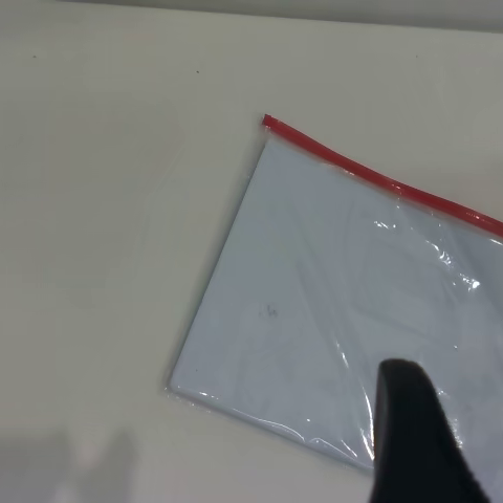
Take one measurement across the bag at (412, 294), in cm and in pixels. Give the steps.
True size ≈ 22.8 cm
Edges: (345, 461), (450, 203)
Size in the image = sqrt((450 - 345)^2 + (461 - 203)^2) = 279 px
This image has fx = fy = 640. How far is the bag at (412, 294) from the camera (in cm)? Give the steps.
Distance from the camera = focal length * true size / size in the image = 640 * 22.8 / 279 = 52.3 cm
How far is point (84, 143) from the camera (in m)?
0.467
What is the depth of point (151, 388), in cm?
42.7
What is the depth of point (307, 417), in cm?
45.6
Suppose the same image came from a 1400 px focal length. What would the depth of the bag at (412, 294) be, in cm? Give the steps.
Distance from the camera = focal length * true size / size in the image = 1400 * 22.8 / 279 = 114.4 cm
